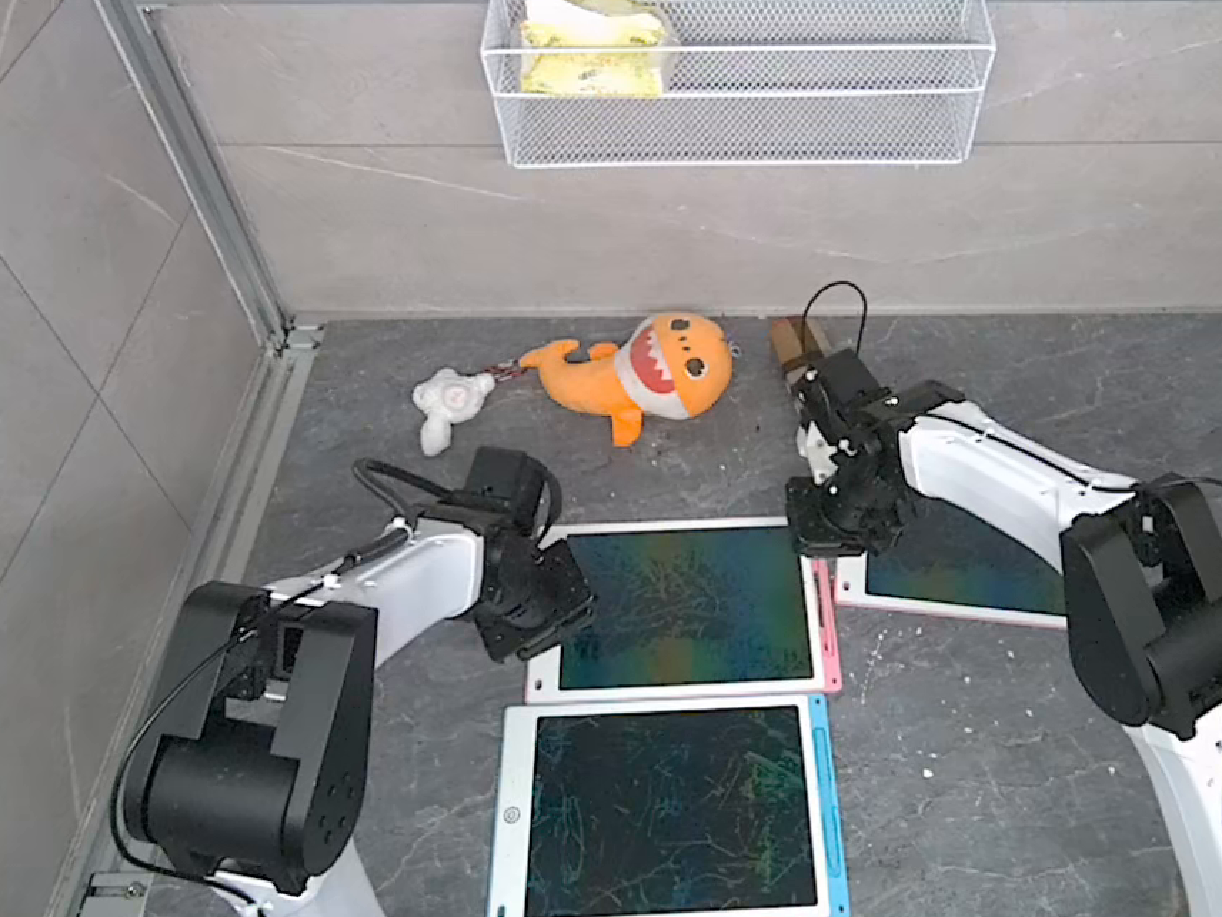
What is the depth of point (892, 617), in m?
0.98
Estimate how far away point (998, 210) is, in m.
1.15
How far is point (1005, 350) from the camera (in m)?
1.20
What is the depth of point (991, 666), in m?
0.95
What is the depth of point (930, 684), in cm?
94.0
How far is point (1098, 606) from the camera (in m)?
0.59
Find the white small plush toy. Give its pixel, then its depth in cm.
(446, 400), 110.0 cm
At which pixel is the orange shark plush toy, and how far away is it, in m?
(668, 364), 1.070 m
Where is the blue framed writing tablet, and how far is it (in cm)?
(623, 816), 86.0 cm
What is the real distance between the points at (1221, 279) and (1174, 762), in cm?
79.5
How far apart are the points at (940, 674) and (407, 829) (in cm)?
48.0
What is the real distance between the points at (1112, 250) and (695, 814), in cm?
77.7
